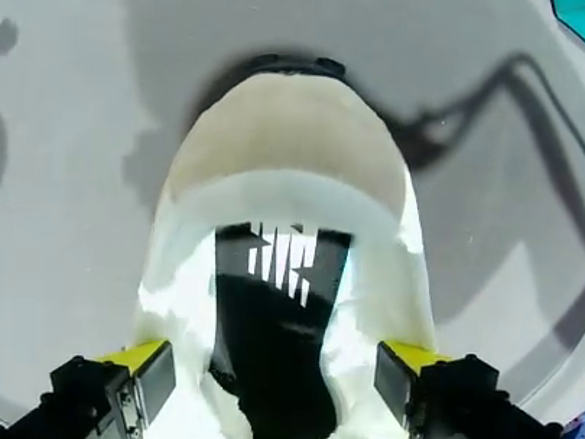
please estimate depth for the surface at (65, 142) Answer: 14.6 cm
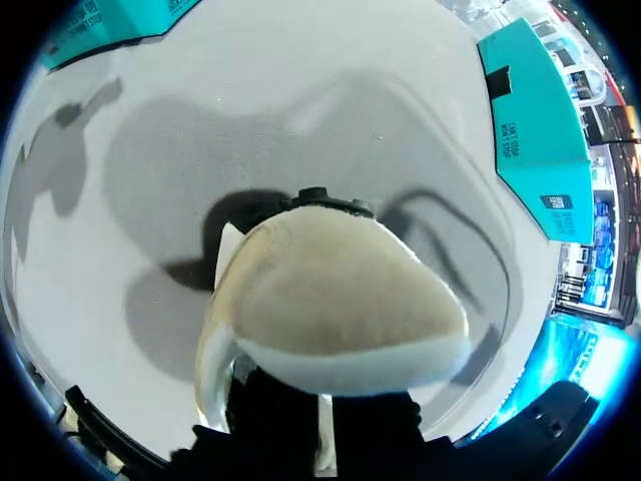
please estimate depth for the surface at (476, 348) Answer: 21.1 cm
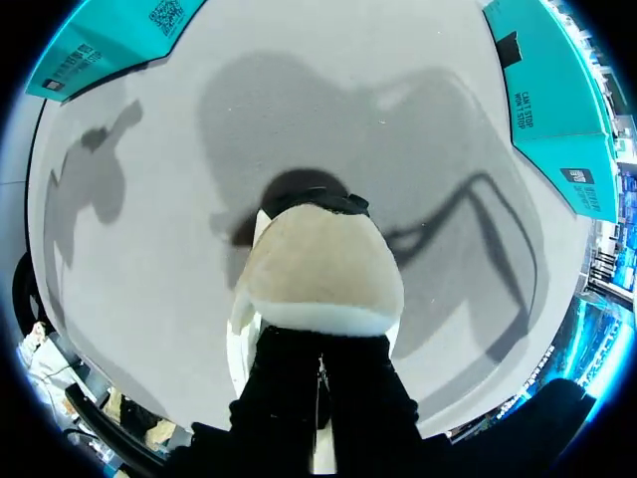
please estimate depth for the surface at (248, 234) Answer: 15.8 cm
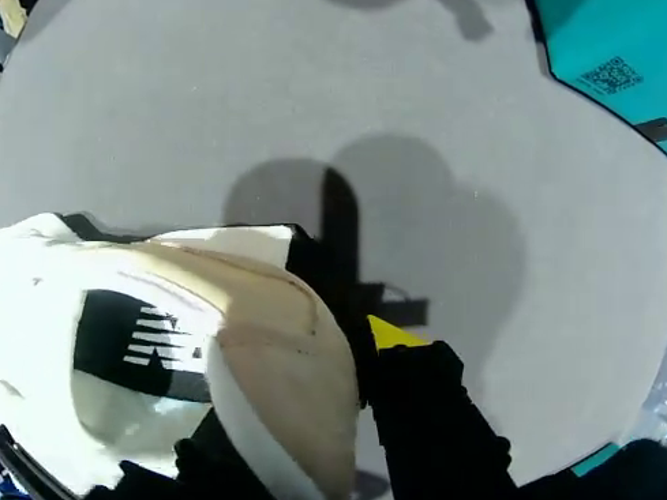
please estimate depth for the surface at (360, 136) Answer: 14.5 cm
